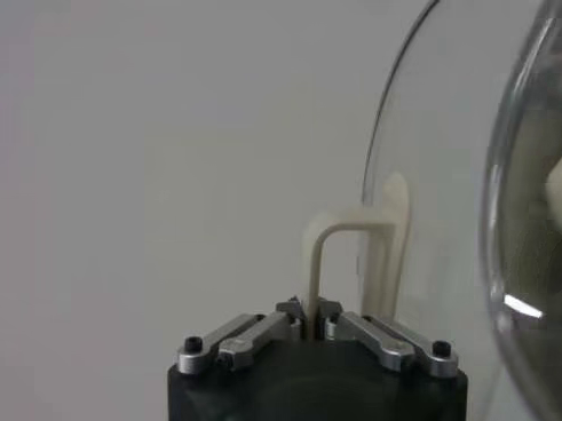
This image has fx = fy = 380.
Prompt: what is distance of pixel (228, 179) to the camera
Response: Approximately 22.0 inches

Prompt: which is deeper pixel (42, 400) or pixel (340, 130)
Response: Pixel (42, 400)

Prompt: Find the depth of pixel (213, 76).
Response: Approximately 20.6 inches

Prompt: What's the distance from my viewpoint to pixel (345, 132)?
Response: Approximately 21.1 inches

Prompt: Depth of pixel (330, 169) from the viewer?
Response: Approximately 21.7 inches

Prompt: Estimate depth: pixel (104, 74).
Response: Approximately 20.8 inches

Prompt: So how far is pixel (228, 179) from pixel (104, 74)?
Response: Approximately 8.7 inches

